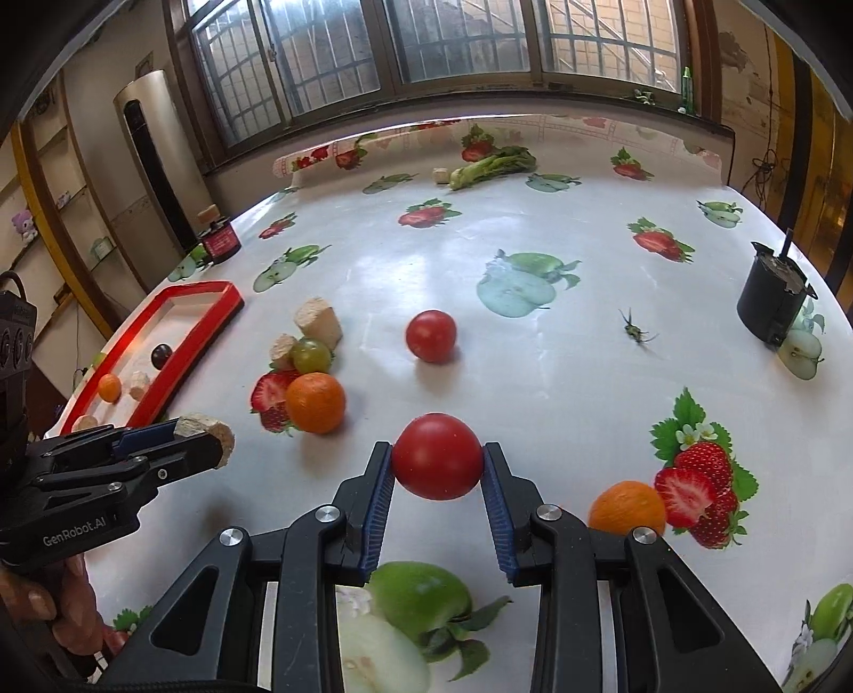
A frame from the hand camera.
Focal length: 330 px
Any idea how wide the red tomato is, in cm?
Around 3.2 cm.
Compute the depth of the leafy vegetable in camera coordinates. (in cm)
Around 40.8 cm.
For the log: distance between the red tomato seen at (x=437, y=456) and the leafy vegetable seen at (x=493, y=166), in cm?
Around 45.2 cm.
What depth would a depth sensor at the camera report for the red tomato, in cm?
Around 10.3 cm.
